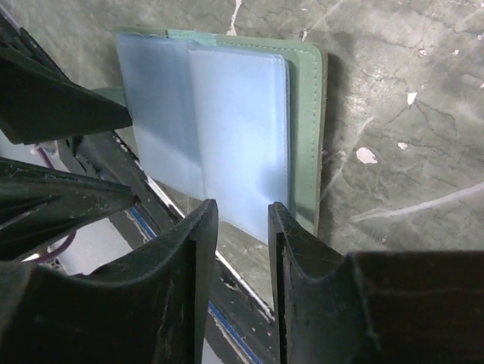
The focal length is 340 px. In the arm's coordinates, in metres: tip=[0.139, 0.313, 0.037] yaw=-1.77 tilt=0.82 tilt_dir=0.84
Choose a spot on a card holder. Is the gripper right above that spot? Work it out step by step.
Card holder: pixel (208, 106)
Going straight down, the gripper lands at: (268, 191)
Gap right in the image ≈ -0.039 m
Gap up in the image ≈ 0.033 m
Image right, in the arm's axes = (cos(yaw), sin(yaw)) = (cos(-1.77), sin(-1.77)) = (-0.198, -0.980)
Image up, in the arm's axes = (-sin(yaw), cos(yaw)) = (0.980, -0.198)
Move = gap right × image right + gap up × image up = -0.039 × (-0.198, -0.980) + 0.033 × (0.980, -0.198) = (0.040, 0.032) m
New position = tip + move = (0.139, 0.313) + (0.040, 0.032) = (0.179, 0.345) m
Distance to move = √(0.040² + 0.032²) = 0.051 m
Lined up (within 0.02 m)? 0.051 ≥ 0.02, so no
